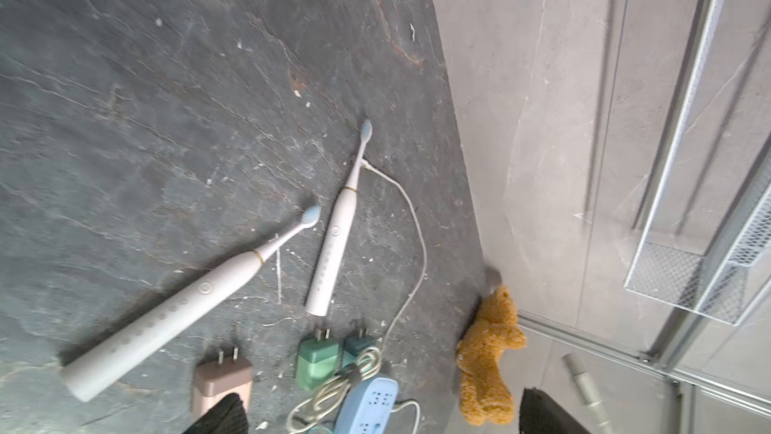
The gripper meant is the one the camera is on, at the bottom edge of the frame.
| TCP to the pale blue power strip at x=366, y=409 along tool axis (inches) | 9 |
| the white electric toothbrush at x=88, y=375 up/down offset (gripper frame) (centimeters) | down by 7 |
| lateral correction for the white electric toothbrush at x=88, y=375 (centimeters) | left by 18 |
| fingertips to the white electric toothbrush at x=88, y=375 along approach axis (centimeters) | 7 |
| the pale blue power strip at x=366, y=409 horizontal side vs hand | left |
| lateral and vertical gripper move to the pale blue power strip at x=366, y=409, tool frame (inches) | left by 1 and down by 12 |
